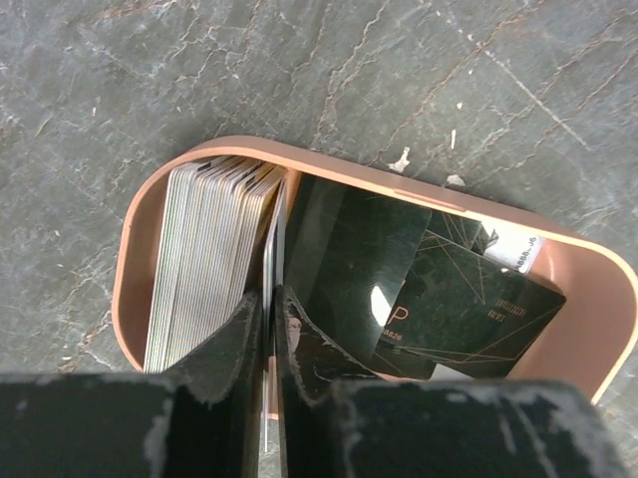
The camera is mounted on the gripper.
does the gripper need to shift left to line up with the tan tray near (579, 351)
Reply YES or NO.
Answer:
NO
